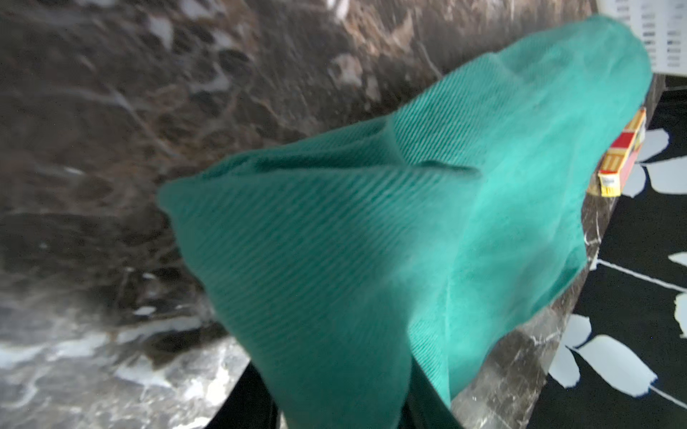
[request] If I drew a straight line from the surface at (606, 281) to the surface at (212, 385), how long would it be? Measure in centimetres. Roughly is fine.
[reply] Around 70 cm
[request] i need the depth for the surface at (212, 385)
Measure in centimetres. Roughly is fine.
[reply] Around 10 cm
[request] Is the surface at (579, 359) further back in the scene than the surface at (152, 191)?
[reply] Yep
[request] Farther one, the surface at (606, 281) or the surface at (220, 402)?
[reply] The surface at (606, 281)
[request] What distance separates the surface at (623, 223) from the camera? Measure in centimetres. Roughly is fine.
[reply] Around 48 cm
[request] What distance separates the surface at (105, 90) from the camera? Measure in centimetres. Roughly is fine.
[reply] Around 6 cm
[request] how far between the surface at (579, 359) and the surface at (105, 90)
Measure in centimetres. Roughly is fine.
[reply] Around 76 cm
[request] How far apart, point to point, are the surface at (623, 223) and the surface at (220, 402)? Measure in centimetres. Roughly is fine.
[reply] Around 72 cm
